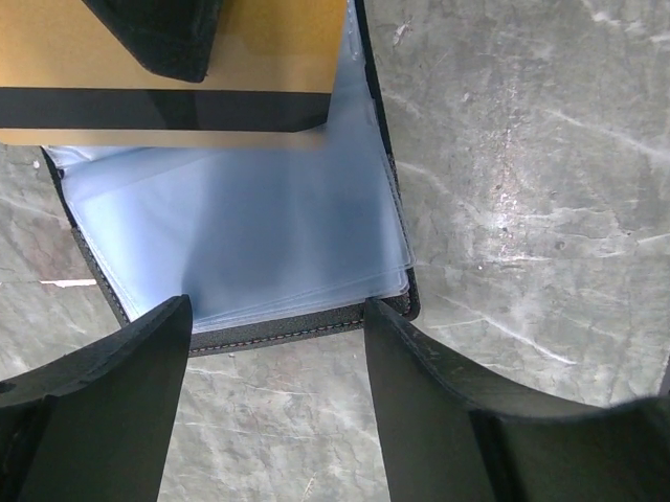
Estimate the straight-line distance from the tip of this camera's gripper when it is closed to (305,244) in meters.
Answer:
0.023

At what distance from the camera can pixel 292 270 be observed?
0.147 meters

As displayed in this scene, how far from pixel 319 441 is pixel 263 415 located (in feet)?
0.085

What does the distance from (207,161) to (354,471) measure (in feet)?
0.461

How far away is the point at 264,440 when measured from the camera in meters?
0.184

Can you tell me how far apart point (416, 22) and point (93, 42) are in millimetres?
80

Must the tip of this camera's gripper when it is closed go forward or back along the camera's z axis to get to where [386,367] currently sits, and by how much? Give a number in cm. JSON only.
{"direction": "back", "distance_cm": 3.5}

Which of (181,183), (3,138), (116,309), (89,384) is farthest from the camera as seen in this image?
(116,309)

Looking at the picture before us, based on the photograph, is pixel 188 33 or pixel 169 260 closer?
pixel 188 33

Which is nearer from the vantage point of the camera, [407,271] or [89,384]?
[89,384]

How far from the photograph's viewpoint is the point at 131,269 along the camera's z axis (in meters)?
0.145

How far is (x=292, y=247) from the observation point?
0.143 meters

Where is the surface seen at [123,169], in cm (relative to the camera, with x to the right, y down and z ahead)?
(-6.4, -2.4, 13.1)

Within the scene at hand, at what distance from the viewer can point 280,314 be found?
15.5 cm

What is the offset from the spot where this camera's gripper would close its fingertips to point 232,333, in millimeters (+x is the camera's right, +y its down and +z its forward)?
(-17, 11, 11)

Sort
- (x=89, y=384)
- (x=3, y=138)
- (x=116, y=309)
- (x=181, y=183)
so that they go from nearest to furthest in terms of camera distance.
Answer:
(x=89, y=384), (x=3, y=138), (x=181, y=183), (x=116, y=309)

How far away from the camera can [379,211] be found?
140mm

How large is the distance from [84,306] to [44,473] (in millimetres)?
113

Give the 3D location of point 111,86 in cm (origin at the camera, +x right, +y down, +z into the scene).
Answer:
(-5.1, -3.8, 9.9)

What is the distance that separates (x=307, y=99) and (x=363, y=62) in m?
0.024

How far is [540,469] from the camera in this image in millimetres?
51

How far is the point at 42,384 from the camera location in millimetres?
72

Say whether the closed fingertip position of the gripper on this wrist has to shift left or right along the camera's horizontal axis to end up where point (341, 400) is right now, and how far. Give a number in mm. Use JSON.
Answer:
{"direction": "right", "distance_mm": 22}

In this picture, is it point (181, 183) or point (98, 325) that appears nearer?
point (181, 183)

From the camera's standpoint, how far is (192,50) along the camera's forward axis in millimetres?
88

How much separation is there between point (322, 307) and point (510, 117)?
81 millimetres

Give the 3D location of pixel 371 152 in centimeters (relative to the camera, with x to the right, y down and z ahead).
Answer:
(1.0, -2.9, 13.2)
